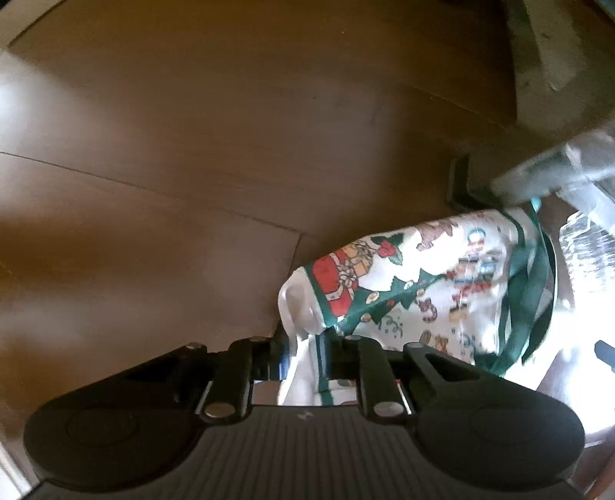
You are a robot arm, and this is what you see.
farther from camera (the spot at pixel (72,300) vs the spot at pixel (426,377)): The spot at pixel (72,300)
farther from camera (the spot at pixel (388,369) vs the spot at pixel (180,138)): The spot at pixel (180,138)
distance camera to the spot at pixel (137,60): 18.8cm
distance camera to the spot at pixel (184,75): 18.5cm
distance camera to the spot at pixel (72,340): 18.3cm
the spot at pixel (184,75) to the spot at pixel (426,377) dist: 25.1cm
direct distance the spot at pixel (180,138)–the spot at pixel (388,369): 19.5cm
